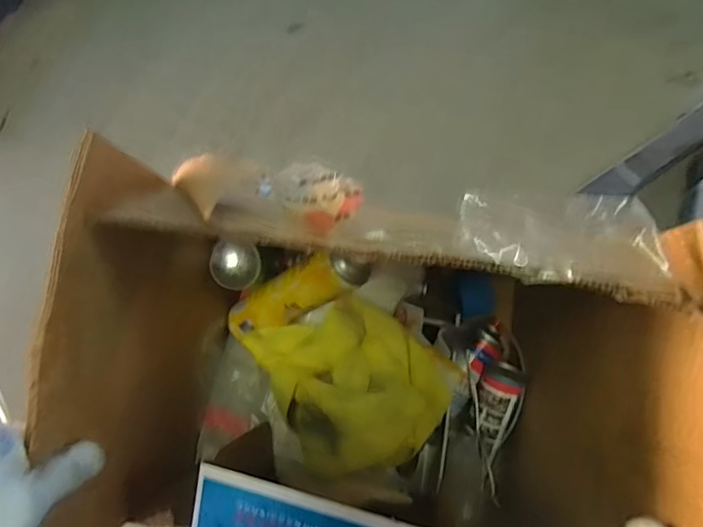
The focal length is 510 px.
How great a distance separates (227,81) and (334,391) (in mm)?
1779

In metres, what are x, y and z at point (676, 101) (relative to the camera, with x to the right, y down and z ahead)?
(1.123, -0.564, 1.872)

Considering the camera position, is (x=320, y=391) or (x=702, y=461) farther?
(x=320, y=391)

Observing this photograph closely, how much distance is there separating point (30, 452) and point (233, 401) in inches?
15.24

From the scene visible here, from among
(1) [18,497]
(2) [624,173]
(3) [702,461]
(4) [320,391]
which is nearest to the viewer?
(1) [18,497]

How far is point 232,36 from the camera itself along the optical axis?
7.171ft

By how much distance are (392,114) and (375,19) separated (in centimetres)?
55.4

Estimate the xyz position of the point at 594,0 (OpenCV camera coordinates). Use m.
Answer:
(1.027, -1.121, 2.263)

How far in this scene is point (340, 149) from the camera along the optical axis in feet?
6.184

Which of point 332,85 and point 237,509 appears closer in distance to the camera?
point 237,509

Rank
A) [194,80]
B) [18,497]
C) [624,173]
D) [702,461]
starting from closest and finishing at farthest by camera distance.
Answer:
[18,497] < [702,461] < [624,173] < [194,80]

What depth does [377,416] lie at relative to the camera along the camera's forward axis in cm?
56.0

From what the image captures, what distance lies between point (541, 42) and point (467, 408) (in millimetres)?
2097

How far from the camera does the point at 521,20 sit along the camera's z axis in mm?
2347

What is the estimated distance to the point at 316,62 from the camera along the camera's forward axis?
226.1 centimetres

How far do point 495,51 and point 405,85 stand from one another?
0.440 meters

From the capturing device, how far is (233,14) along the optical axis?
7.234ft

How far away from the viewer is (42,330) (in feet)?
1.087

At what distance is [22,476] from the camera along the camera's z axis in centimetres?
30.7

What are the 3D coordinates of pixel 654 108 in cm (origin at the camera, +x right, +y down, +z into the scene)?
(106.3, -55.0, 189.5)

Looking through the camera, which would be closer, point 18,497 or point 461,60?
point 18,497

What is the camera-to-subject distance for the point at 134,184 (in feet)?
1.372

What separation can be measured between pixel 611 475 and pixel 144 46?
2.243 metres
